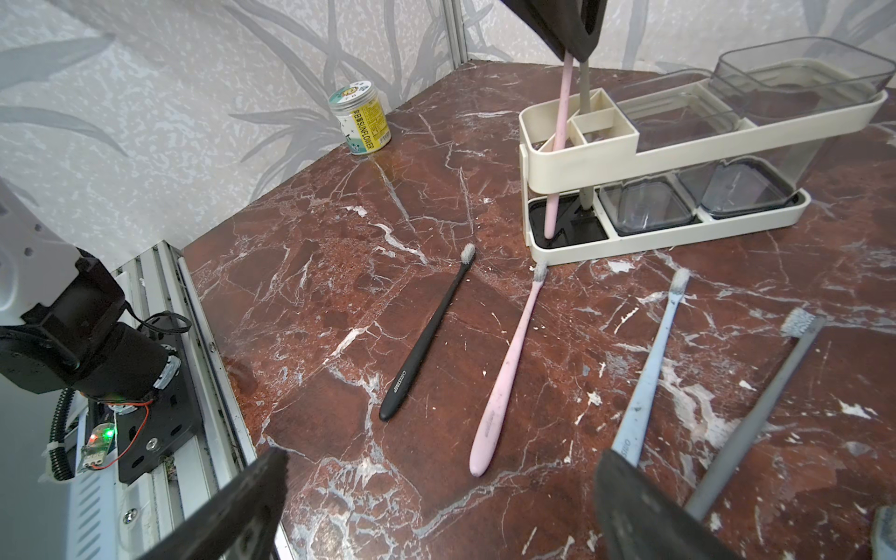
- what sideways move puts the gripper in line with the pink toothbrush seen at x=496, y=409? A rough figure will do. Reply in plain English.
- 43 mm to the right, approximately.
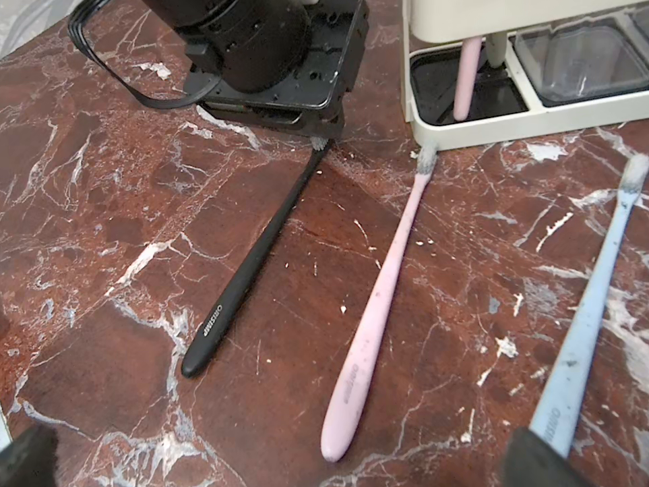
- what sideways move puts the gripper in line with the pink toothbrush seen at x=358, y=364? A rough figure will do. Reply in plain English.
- 41 mm to the right, approximately.
